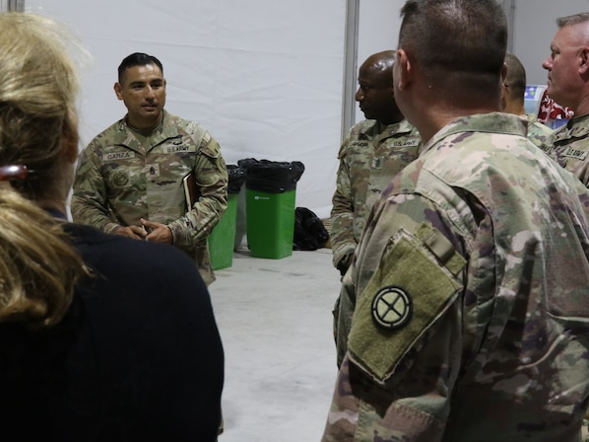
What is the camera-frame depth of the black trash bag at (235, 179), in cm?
791.8
